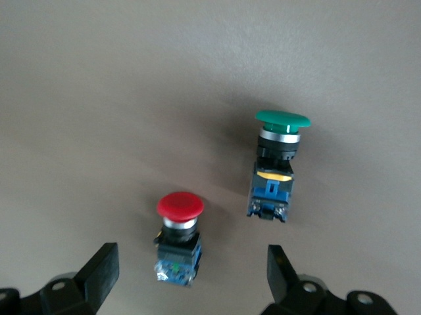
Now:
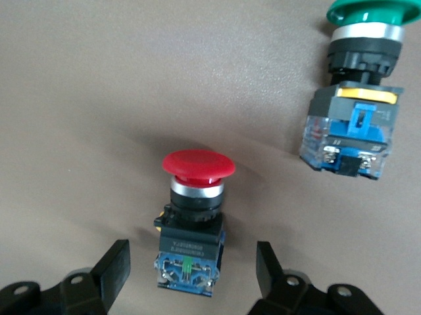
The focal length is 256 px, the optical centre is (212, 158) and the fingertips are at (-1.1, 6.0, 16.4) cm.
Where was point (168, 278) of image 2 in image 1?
[163, 275]
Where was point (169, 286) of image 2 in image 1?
[164, 280]
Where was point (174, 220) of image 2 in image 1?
[166, 240]
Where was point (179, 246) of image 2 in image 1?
[169, 256]
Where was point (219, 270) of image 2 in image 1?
[196, 270]
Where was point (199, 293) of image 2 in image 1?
[183, 285]
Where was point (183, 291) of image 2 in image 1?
[173, 283]
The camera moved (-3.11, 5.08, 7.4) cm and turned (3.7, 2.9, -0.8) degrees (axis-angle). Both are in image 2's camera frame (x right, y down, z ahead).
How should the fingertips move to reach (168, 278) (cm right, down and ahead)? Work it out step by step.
In image 1: (163, 275)
Lens distortion: small
Without the rotation = (163, 275) rotated by (-3.7, -2.9, 0.8) degrees = (146, 296)
Disparity in x = 146 - 168 = -22 px
Pixels from centre = 146 - 212 = -66 px
Depth = (focal length * move right - pixels from centre * move ahead) / disparity = (256 * (-3.11) - (-66) * 7.4) / (-22) = (-796.16 - (-488.4)) / (-22) = -307.76 / (-22) = 14.0 cm
Right of the camera = (x - centre x) * depth / focal length = (168 - 212) * 14.0 / 256 = -2.4 cm
Down from the camera = (y - centre y) * depth / focal length = (278 - 158) * 14.0 / 256 = 6.6 cm
Offset = (right, down, depth) - fingertips = (-2.4, 6.6, 14.0) - (-1.1, 6.0, 16.4) = (-1.3, 0.6, -2.4) cm
If I closed now, would that point be between the fingertips? yes
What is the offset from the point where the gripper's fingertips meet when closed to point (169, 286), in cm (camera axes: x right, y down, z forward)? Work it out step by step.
In image 1: (164, 280)
Lens distortion: small
Without the rotation = (164, 280) rotated by (-3.7, -2.9, 0.8) degrees = (147, 302)
Disparity in x = 147 - 169 = -22 px
Pixels from centre = 147 - 212 = -65 px
Depth = (focal length * move right - pixels from centre * move ahead) / disparity = (256 * (-3.11) - (-65) * 7.4) / (-22) = (-796.16 - (-481)) / (-22) = -315.16 / (-22) = 14.3 cm
Right of the camera = (x - centre x) * depth / focal length = (169 - 212) * 14.3 / 256 = -2.4 cm
Down from the camera = (y - centre y) * depth / focal length = (286 - 158) * 14.3 / 256 = 7.2 cm
Offset = (right, down, depth) - fingertips = (-2.4, 7.2, 14.3) - (-1.1, 6.0, 16.4) = (-1.3, 1.2, -2.1) cm
If I closed now, would that point be between the fingertips? maybe
